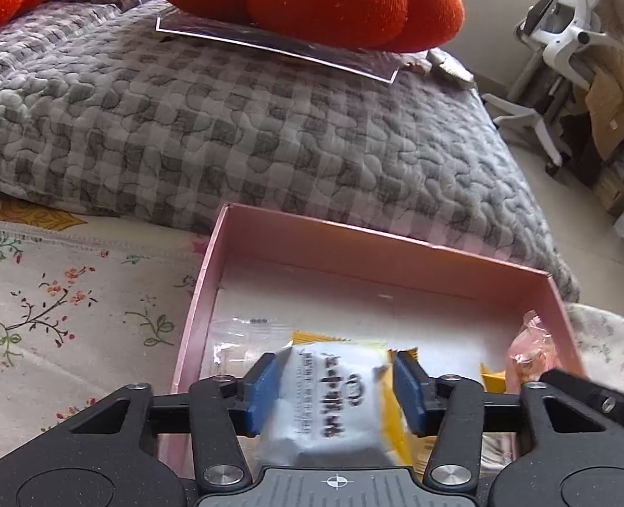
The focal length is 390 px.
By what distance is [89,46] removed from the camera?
287mm

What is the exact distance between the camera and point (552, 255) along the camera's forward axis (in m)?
0.308

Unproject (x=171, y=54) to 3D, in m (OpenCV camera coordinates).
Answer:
(-0.126, -0.175, 0.295)

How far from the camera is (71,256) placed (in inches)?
8.81

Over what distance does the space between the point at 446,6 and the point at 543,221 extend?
0.770 ft

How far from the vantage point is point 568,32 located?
3.503 ft

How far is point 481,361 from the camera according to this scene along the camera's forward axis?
0.254m

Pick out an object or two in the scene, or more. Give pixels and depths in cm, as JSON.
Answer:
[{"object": "white printed packet", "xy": [332, 402], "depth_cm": 15.2}, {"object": "pink box", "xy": [379, 249], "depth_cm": 25.5}]

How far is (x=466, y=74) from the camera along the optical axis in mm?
466

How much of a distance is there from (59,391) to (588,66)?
1.766 metres

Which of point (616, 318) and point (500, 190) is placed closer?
point (500, 190)

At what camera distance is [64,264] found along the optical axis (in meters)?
0.219

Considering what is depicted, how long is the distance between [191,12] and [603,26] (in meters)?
1.576

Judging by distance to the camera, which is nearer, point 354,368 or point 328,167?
point 354,368

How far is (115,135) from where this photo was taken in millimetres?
240

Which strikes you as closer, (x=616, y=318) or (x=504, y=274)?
(x=504, y=274)

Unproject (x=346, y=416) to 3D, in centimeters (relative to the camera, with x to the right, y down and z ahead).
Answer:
(1.3, 6.6, 14.6)

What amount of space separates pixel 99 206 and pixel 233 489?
255 millimetres
